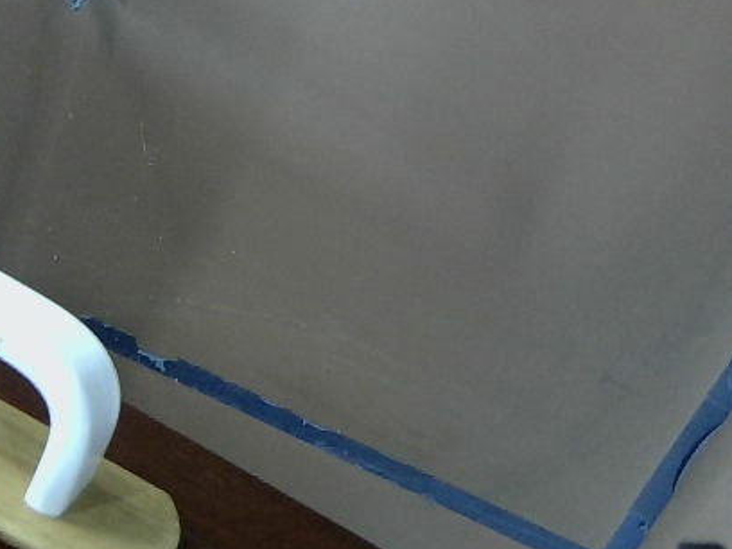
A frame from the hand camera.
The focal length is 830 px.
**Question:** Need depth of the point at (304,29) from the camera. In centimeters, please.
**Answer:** 25.3 centimeters

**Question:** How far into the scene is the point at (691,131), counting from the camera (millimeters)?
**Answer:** 244 millimeters

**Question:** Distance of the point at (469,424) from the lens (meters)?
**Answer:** 0.292 meters

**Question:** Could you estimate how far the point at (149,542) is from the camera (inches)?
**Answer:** 6.3 inches

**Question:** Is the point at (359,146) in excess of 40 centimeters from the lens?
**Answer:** No

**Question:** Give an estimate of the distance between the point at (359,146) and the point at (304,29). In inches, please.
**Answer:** 1.5 inches

